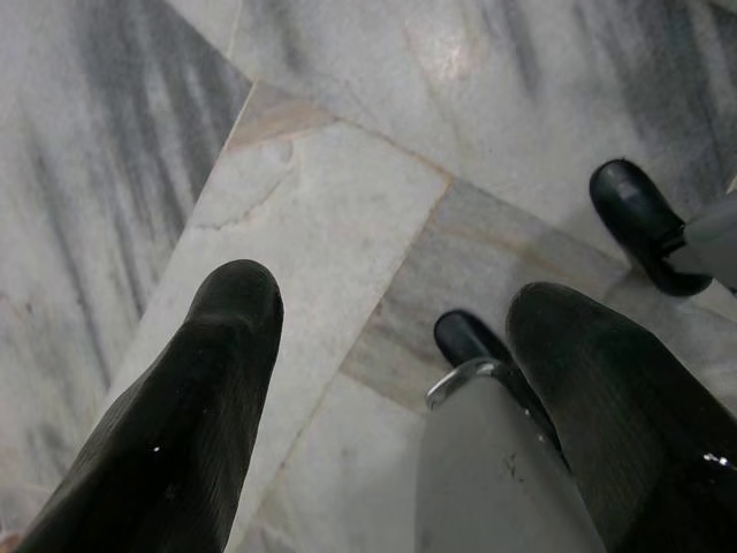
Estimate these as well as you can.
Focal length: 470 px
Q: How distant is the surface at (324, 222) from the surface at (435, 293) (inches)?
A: My estimate is 6.9 in.
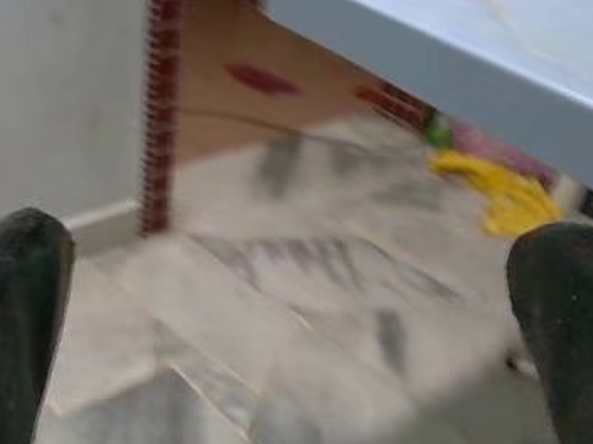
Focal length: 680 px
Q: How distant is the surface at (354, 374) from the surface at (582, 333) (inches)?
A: My estimate is 43.6 in.
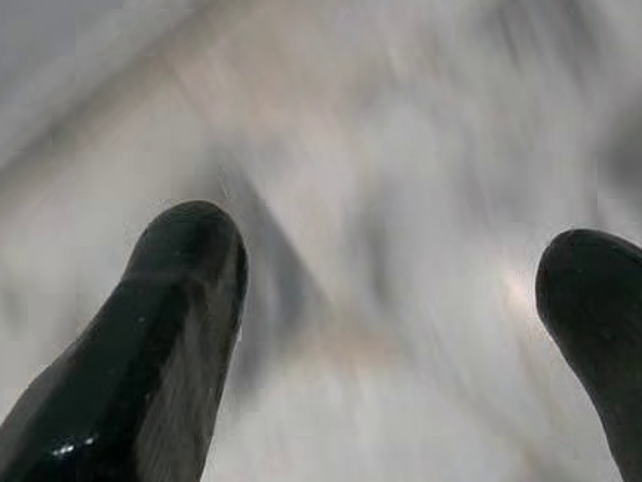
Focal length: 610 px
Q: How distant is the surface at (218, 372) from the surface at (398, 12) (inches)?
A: My estimate is 35.0 in.
